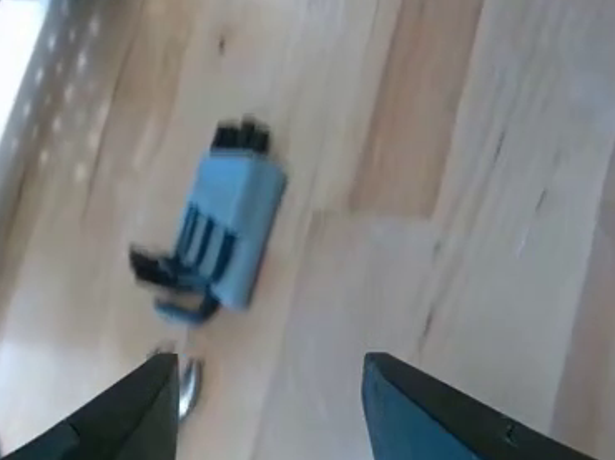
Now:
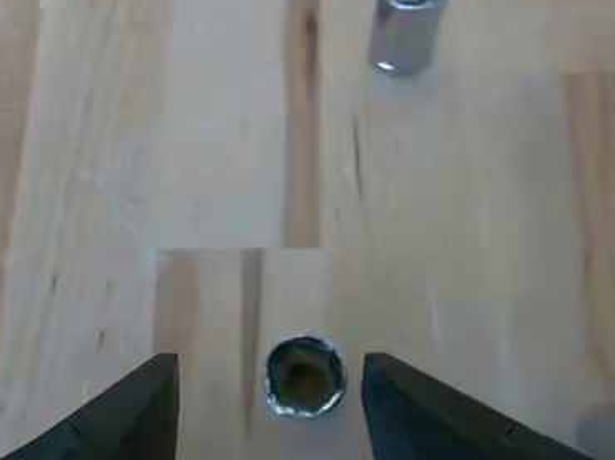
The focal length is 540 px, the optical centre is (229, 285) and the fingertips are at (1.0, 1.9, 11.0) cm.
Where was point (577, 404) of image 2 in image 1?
out of view
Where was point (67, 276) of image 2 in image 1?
[513, 141]
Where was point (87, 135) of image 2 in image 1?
[550, 6]
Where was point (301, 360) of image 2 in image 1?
out of view
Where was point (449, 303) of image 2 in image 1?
out of view
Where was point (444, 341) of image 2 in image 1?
out of view
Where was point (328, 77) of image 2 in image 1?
out of view
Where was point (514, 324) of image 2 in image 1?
out of view
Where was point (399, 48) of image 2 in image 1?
out of view
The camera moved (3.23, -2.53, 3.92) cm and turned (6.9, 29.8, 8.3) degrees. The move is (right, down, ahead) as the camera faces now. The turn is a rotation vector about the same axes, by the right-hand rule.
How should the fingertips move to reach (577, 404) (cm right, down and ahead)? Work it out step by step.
Same point in image 1: out of view, so can't triangulate
Estimated depth: about 12.1 cm
Right of the camera = (x - centre x) * depth / focal length = (577 - 229) * 12.1 / 540 = 7.8 cm
Down from the camera = (y - centre y) * depth / focal length = (404 - 285) * 12.1 / 540 = 2.7 cm
Offset = (right, down, depth) - fingertips = (7.8, 2.7, 12.1) - (1.0, 1.9, 11.0) = (6.8, 0.8, 1.1) cm
If I closed now, would that point be between the fingertips? no
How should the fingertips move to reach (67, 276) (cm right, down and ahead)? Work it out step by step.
Same point in image 1: (513, 141)
Lens distortion: small
With the camera's turn undone = (513, 141) rotated by (-6.9, -29.8, -8.3) degrees = (192, 206)
Parallax in x = 192 - 67 = 125 px
Pixels from centre = 192 - 229 = -37 px
Depth = (focal length * move right - pixels from centre * move ahead) / parallax = (540 * 3.23 - (-37) * 3.92) / 125 = (1744.2 - (-145.04)) / 125 = 1889.24 / 125 = 15.1 cm
Right of the camera = (x - centre x) * depth / focal length = (67 - 229) * 15.1 / 540 = -4.5 cm
Down from the camera = (y - centre y) * depth / focal length = (276 - 285) * 15.1 / 540 = -0.3 cm
Offset = (right, down, depth) - fingertips = (-4.5, -0.3, 15.1) - (1.0, 1.9, 11.0) = (-5.5, -2.2, 4.1) cm
If I closed now, would that point be between the fingertips? no
